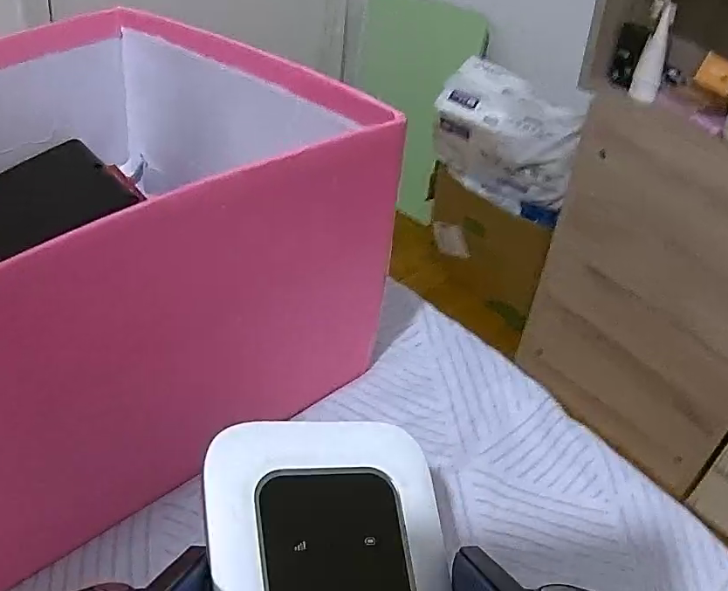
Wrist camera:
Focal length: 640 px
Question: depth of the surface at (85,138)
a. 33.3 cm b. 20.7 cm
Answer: a

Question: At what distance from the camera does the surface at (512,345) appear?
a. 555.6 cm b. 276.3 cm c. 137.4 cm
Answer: c

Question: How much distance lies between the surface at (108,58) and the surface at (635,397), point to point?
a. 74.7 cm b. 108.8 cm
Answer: b

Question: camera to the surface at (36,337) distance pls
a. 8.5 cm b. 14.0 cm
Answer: b

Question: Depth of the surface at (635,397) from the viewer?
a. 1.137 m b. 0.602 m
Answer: a

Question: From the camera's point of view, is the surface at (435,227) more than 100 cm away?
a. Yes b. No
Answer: a

